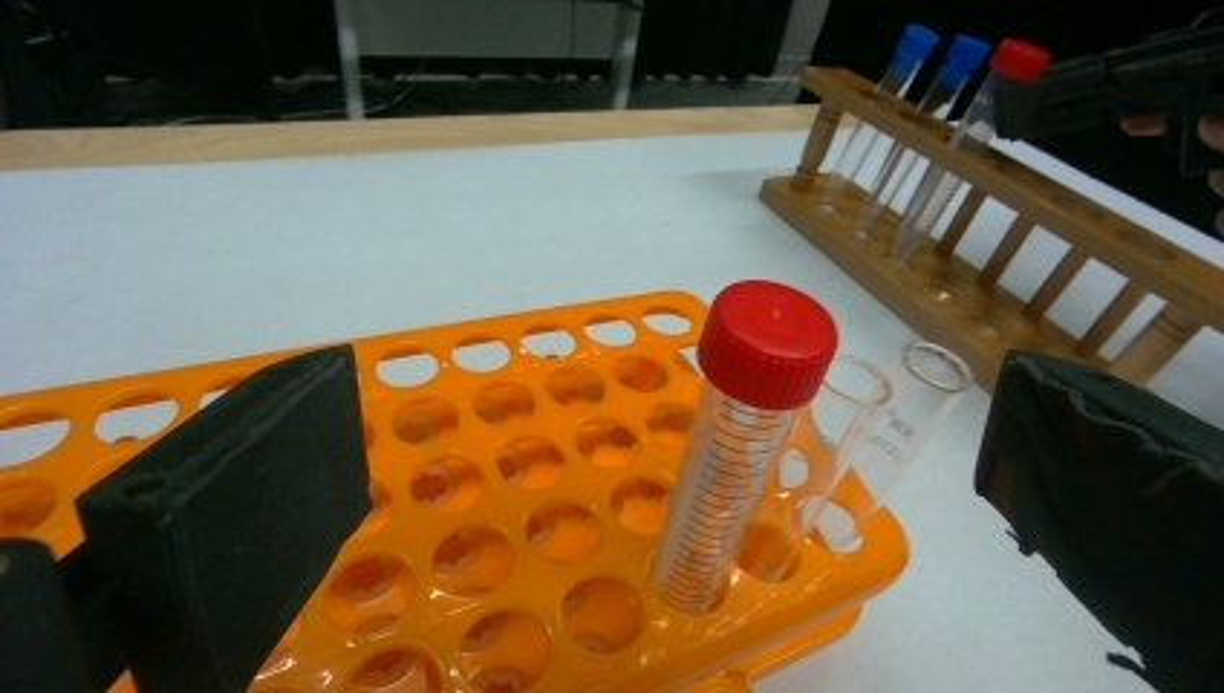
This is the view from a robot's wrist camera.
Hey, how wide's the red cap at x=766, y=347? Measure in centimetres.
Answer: 1.8 cm
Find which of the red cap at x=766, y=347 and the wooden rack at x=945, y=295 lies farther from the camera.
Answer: The wooden rack
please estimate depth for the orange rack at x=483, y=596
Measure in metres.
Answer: 0.136 m
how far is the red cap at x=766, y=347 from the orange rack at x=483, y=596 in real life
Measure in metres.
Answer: 0.086 m
